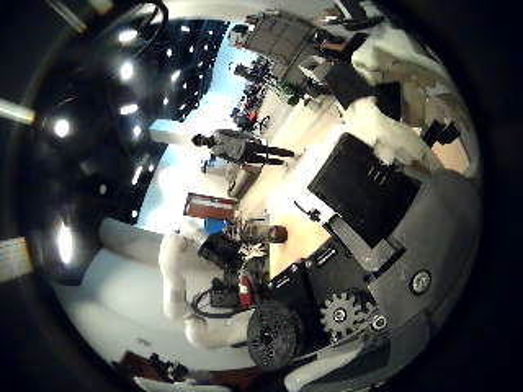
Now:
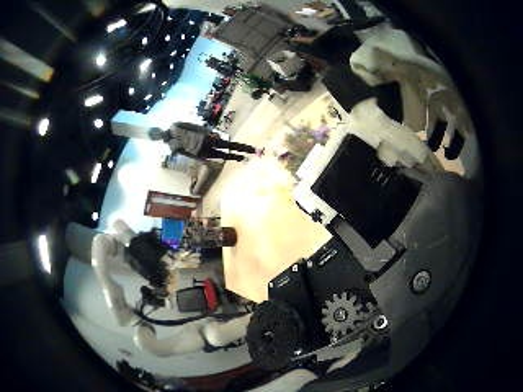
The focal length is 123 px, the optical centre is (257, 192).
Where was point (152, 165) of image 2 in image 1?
[192, 170]
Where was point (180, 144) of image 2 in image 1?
[223, 149]
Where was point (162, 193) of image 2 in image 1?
[201, 195]
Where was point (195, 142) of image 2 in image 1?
[237, 148]
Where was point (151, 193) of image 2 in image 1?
[190, 195]
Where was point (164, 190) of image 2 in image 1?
[202, 192]
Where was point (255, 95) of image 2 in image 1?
[292, 101]
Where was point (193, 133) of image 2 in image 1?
[235, 139]
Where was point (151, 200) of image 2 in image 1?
[190, 201]
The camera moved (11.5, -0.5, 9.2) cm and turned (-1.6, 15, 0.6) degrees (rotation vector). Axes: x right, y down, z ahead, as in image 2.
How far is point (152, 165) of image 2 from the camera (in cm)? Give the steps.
Same point in image 1: (192, 170)
Lens distortion: too large to triangulate
Depth ≈ 327.8 cm
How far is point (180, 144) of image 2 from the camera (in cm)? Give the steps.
Same point in image 1: (223, 149)
Lens distortion: too large to triangulate
Depth ≈ 151.2 cm
